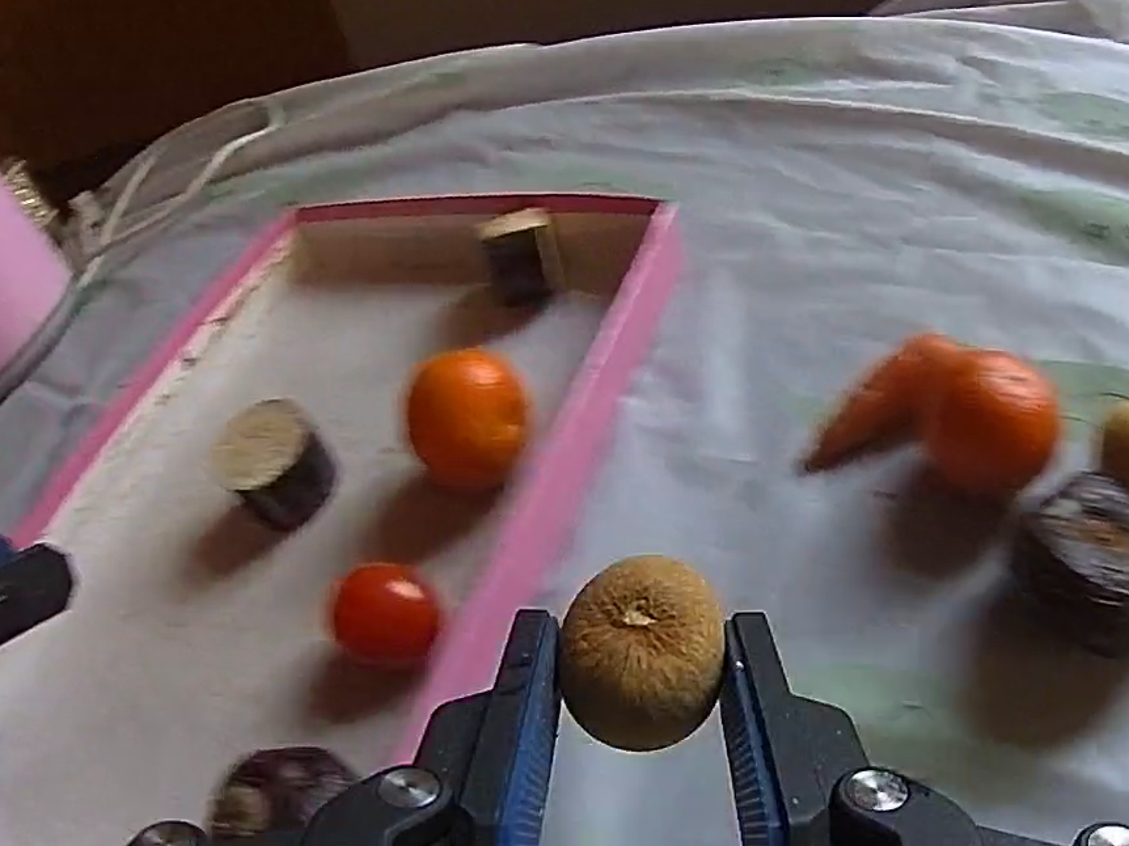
[request] Subtracting the camera distance of the red tomato @ (384, 613) from that of the brown kiwi, is the result positive or negative?
[reply] negative
[request] Tap the red tomato @ (384, 613) on its side farthest from the brown kiwi. Does it scoot left or right as the camera sees it?
[reply] right
[request] If the carrot and the red tomato @ (384, 613) were both pushed rightward across the camera's view, which of the red tomato @ (384, 613) or the carrot would be in the lead?
[reply] the carrot
[request] If the red tomato @ (384, 613) were perfectly sharp in this shot, would any blur on the brown kiwi come from it being behind the focus or in front of the focus?
[reply] in front of the focus
[request] If the wrist camera were aimed at the carrot, which way should it pan to aim at the brown kiwi, left or right?
[reply] left
